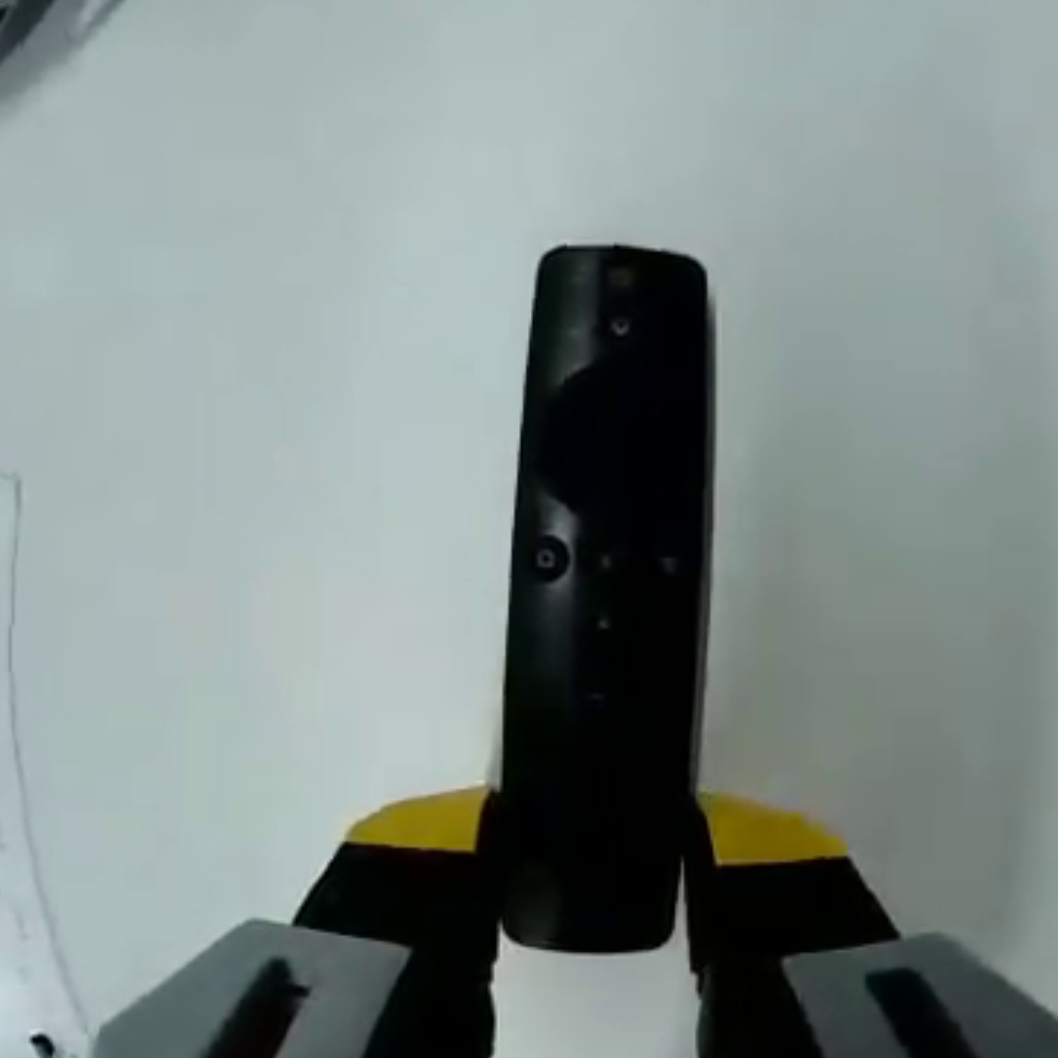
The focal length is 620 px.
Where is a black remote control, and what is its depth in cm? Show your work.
Position in the image: (609, 562)
Endpoints: (512, 593), (702, 606)
Span in pixels = sqrt((702 - 512)^2 + (606 - 593)^2) = 190 px
Physical span ≈ 3.4 cm
Distance = focal length * physical span / span in pixels = 620 * 3.4 / 190 = 11.1 cm
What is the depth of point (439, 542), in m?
0.131
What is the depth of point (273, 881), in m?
0.120
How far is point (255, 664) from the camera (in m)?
0.128
